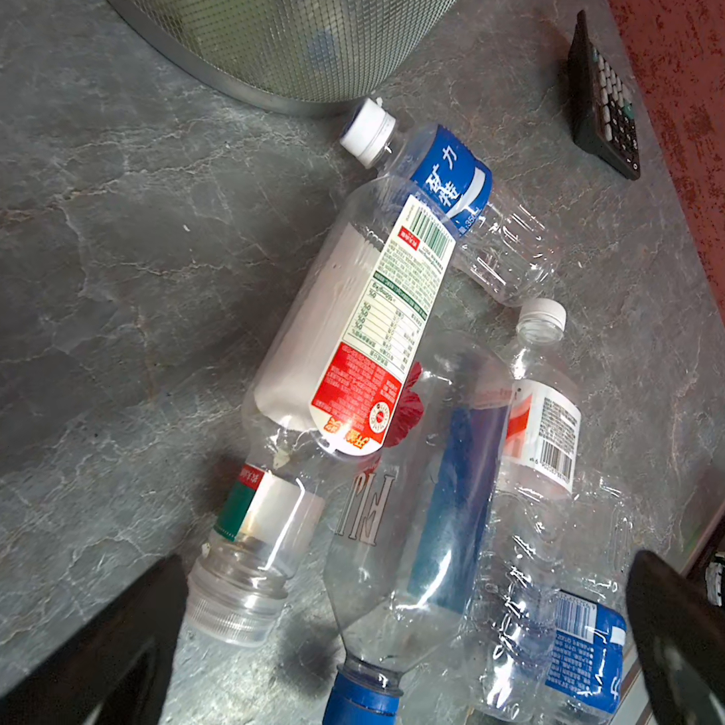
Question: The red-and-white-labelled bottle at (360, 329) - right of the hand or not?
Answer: no

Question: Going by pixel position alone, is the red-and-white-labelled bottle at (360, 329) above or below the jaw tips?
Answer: above

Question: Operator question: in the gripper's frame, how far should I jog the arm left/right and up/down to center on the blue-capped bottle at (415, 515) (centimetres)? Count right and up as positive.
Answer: +0.6, -7.7

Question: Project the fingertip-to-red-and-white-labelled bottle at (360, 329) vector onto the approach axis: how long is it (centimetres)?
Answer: 11.8

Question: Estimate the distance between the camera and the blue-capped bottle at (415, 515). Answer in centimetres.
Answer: 20.4

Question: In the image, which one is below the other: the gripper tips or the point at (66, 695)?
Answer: the point at (66, 695)

